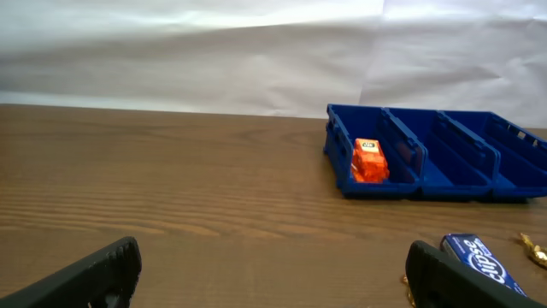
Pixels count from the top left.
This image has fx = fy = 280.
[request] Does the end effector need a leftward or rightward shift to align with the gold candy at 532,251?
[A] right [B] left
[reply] A
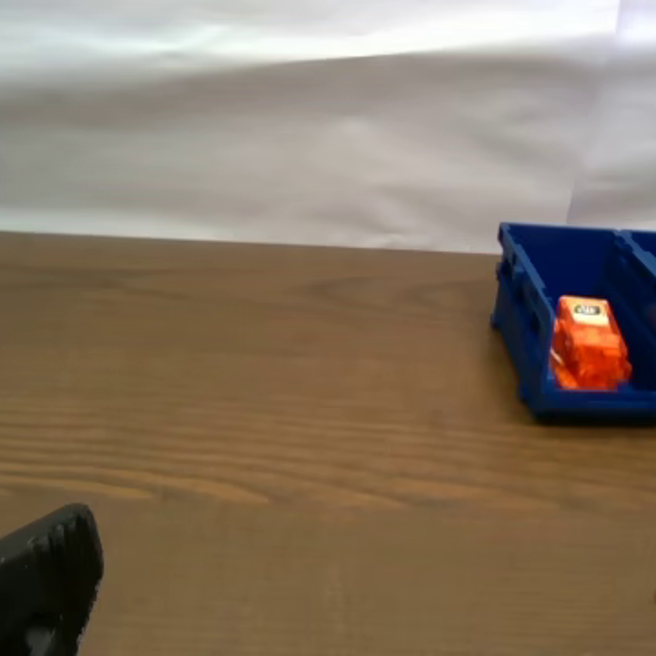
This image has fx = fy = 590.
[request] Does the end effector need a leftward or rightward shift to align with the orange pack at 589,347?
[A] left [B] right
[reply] B
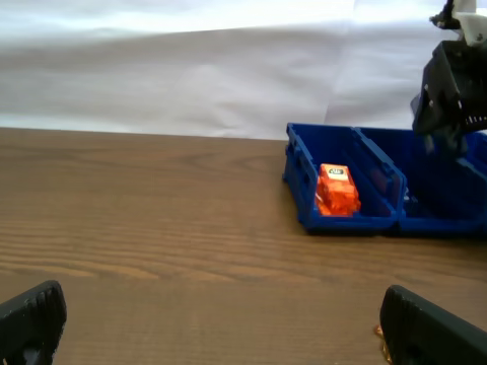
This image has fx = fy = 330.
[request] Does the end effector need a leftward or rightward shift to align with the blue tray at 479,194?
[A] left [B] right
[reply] B
